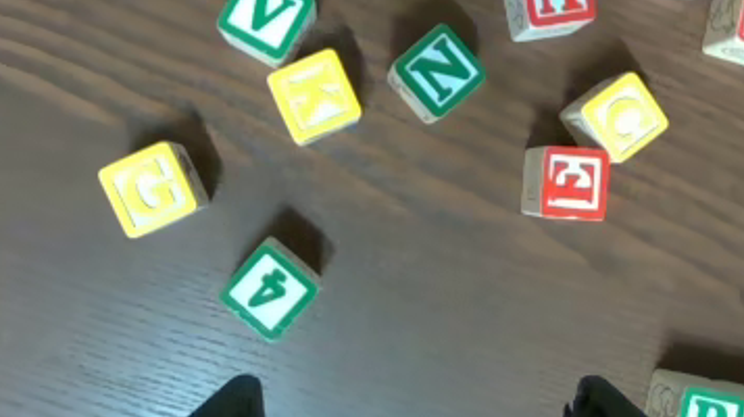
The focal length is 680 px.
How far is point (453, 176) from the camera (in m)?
0.312
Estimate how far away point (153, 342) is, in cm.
29.6
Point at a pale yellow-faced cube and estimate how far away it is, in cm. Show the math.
Position in the image: (611, 119)
Opposite edges: (583, 143), (651, 94)
Size in pixels = √((651 - 583)² + (143 - 94)²) = 84 px
True size ≈ 3.5 cm
Distance = focal length × true size / size in pixels = 680 × 3.5 / 84 = 28.3 cm
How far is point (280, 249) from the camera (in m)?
0.279
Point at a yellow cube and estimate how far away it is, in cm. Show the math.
Position in the image: (149, 182)
Opposite edges: (114, 206), (193, 169)
Size in pixels = √((193 - 114)² + (206 - 169)²) = 87 px
True size ≈ 3.3 cm
Distance = focal length × true size / size in pixels = 680 × 3.3 / 87 = 25.8 cm
